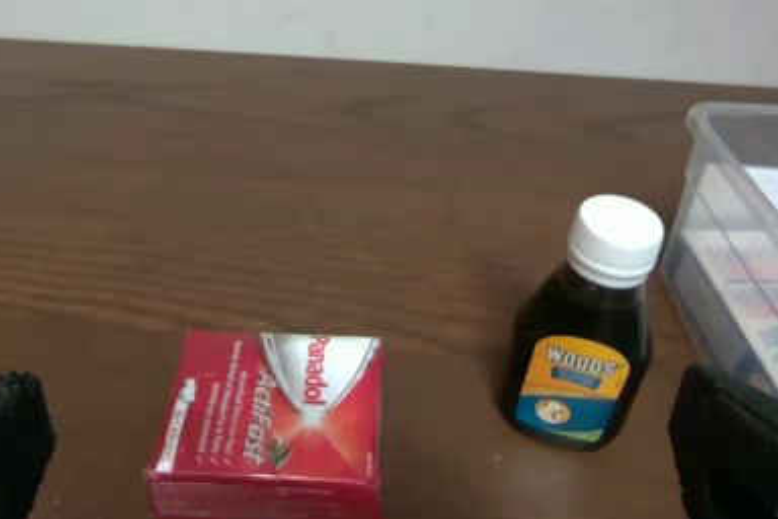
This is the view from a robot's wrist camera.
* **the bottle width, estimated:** 1.8 inches
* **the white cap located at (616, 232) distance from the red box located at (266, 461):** 5.9 inches
